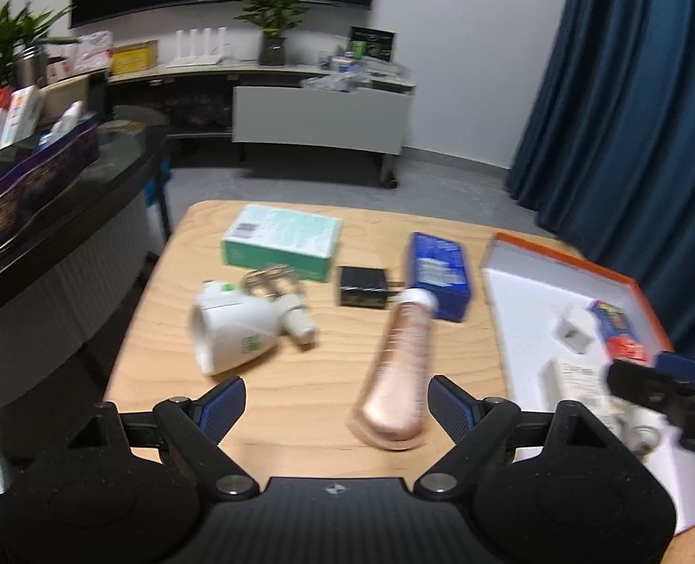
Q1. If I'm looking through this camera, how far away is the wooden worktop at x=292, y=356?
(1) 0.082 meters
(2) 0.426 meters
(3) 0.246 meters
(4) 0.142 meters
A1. 3

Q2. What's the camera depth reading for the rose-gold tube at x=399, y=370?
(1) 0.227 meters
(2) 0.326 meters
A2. 1

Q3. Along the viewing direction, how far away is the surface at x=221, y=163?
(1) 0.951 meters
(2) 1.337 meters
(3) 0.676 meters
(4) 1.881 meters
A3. 2

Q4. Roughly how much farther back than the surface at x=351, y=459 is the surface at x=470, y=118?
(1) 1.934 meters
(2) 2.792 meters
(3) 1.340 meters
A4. 3

